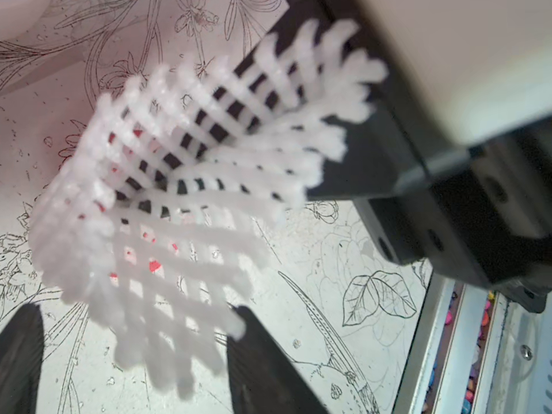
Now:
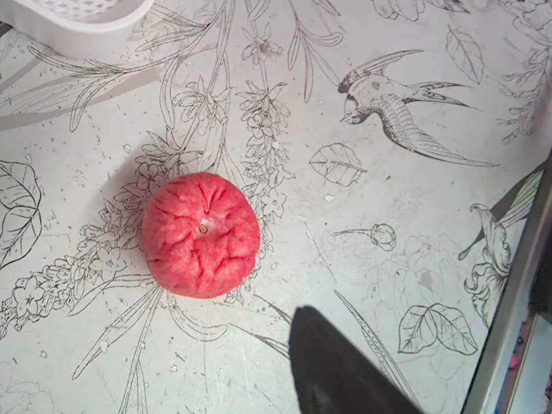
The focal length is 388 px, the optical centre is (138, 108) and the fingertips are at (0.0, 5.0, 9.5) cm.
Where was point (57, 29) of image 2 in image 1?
out of view
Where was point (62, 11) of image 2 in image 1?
out of view
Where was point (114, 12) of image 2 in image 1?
out of view
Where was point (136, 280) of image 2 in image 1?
[65, 289]
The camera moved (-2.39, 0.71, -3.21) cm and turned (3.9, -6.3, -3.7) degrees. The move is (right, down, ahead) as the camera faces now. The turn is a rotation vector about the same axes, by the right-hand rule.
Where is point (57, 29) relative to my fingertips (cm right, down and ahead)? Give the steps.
Same point in image 1: out of view, so can't triangulate
Depth ≈ 24.5 cm
Right of the camera ≈ -5.1 cm
Down from the camera ≈ -4.7 cm
Offset = (right, down, depth) − fingertips = (-5.1, -4.7, 24.5) − (0.0, 5.0, 9.5) = (-5.1, -9.7, 15.0) cm
Would closing now pinch that exact spot? no
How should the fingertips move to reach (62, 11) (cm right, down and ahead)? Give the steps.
Same point in image 1: out of view, so can't triangulate
Depth ≈ 26.1 cm
Right of the camera ≈ -5.1 cm
Down from the camera ≈ -6.1 cm
Offset = (right, down, depth) − fingertips = (-5.1, -6.1, 26.1) − (0.0, 5.0, 9.5) = (-5.1, -11.1, 16.6) cm
Would closing now pinch that exact spot? no
